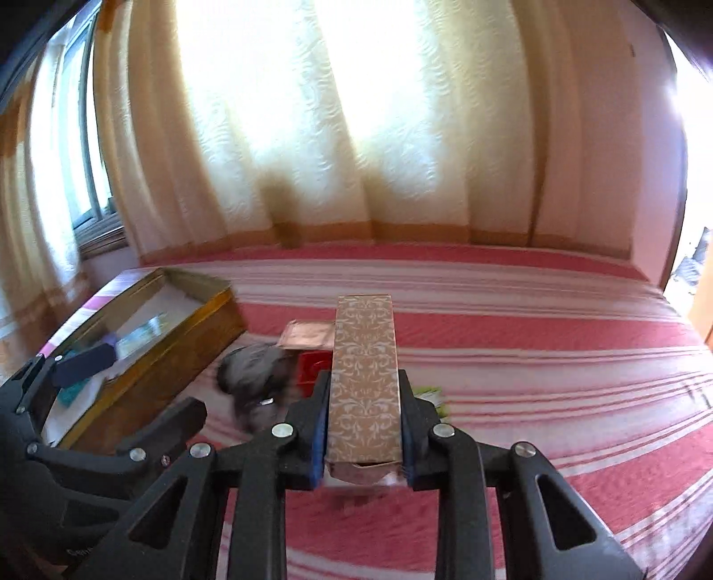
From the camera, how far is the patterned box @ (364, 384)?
Around 0.097 m.
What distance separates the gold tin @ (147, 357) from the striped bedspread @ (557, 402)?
Around 0.322 m.
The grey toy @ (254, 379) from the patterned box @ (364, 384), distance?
Around 0.089 m.
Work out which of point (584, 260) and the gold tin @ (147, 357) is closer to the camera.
The gold tin @ (147, 357).
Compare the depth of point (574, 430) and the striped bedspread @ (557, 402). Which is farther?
The striped bedspread @ (557, 402).
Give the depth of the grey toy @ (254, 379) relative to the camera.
Around 0.155 m.
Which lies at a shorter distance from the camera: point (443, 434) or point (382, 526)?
Point (443, 434).
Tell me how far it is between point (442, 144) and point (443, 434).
Around 0.354 m.
